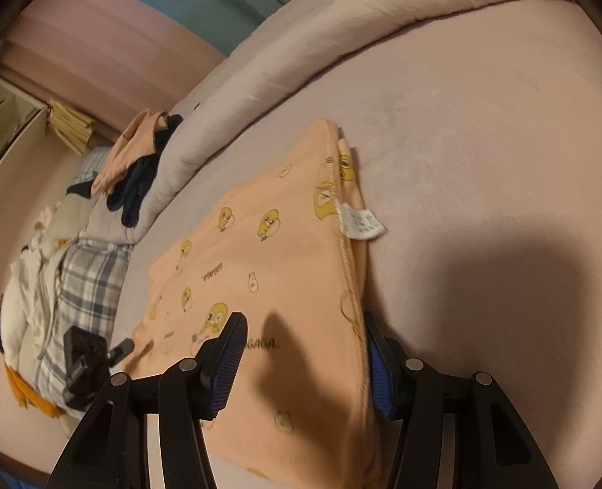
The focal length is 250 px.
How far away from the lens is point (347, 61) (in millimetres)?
218

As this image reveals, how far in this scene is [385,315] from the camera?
9.6 cm

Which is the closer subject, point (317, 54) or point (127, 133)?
point (317, 54)

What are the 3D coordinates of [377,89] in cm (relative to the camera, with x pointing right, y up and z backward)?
(6.2, 12.7, -16.3)

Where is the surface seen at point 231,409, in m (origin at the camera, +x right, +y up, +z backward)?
(-0.042, -0.098, -0.118)

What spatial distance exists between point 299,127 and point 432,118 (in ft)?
0.45

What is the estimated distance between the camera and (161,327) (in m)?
0.23

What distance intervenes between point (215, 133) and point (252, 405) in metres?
0.36

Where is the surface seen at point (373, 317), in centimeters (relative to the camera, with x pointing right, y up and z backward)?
(3.1, -3.1, -9.8)

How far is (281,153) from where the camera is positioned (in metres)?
0.22

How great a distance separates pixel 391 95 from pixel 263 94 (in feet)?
0.59

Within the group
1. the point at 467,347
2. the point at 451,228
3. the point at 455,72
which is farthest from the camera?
the point at 455,72

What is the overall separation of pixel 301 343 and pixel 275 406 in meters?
0.04

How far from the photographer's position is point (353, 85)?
0.19 m

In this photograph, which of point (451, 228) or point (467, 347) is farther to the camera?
point (451, 228)

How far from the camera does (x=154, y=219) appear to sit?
0.58 meters

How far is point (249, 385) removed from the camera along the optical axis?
0.12 meters

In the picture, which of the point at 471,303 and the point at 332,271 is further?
the point at 332,271

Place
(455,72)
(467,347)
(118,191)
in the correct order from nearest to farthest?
(467,347) < (455,72) < (118,191)

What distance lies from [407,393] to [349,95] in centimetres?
21.8

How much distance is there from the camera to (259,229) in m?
0.17

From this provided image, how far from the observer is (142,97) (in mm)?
918

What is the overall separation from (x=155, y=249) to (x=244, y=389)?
1.443ft
